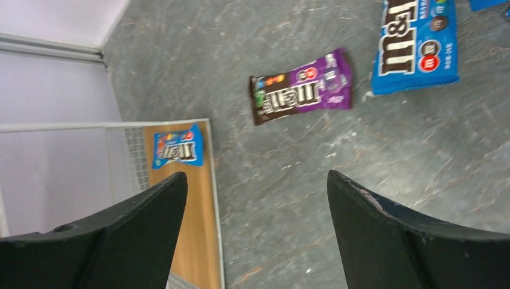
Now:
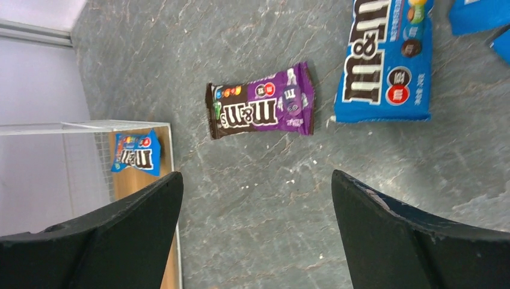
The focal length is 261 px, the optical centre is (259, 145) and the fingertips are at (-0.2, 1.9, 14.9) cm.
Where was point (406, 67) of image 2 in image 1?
[436, 39]
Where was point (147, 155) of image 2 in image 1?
[191, 147]
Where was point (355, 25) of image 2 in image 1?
[388, 10]
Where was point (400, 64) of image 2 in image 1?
[430, 38]
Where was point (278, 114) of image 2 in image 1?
[320, 94]
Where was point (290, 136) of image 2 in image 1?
[330, 114]
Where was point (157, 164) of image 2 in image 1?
[200, 155]
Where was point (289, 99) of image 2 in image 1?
[329, 80]
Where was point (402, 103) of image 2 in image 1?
[433, 69]
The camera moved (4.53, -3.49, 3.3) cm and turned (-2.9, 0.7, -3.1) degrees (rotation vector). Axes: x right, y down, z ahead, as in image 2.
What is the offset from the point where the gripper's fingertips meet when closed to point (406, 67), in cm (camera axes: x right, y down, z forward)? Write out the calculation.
In image 1: (436, 39)
Lens distortion: small
Corrected for the turn = (436, 39) rotated by (2.9, -0.7, 3.1) degrees = (441, 34)
Shift in x = 441 - 406 = 35 px
Pixels from centre = 441 - 259 = 182 px
Depth = (focal length * move right - pixels from centre * move ahead) / shift = (261 * 4.53 - 182 * 3.3) / 35 = (1182.33 - 600.6) / 35 = 581.73 / 35 = 16.6 cm
Right of the camera = (x - centre x) * depth / focal length = (406 - 259) * 16.6 / 261 = 9.3 cm
Down from the camera = (y - centre y) * depth / focal length = (67 - 145) * 16.6 / 261 = -5.0 cm
Offset = (right, down, depth) - fingertips = (9.3, -5.0, 16.6) - (-0.2, 1.9, 14.9) = (9.5, -6.9, 1.7) cm
Between the fingers? no
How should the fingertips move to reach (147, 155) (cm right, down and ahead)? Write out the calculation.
In image 1: (191, 147)
Lens distortion: small
Corrected for the turn = (191, 147) rotated by (2.9, -0.7, 3.1) degrees = (188, 130)
Shift in x = 188 - 147 = 41 px
Pixels from centre = 188 - 259 = -71 px
Depth = (focal length * move right - pixels from centre * move ahead) / shift = (261 * 4.53 - (-71) * 3.3) / 41 = (1182.33 - (-234.3)) / 41 = 1416.63 / 41 = 34.6 cm
Right of the camera = (x - centre x) * depth / focal length = (147 - 259) * 34.6 / 261 = -14.8 cm
Down from the camera = (y - centre y) * depth / focal length = (155 - 145) * 34.6 / 261 = 1.3 cm
Offset = (right, down, depth) - fingertips = (-14.8, 1.3, 34.6) - (-0.2, 1.9, 14.9) = (-14.6, -0.6, 19.7) cm
Between the fingers? no
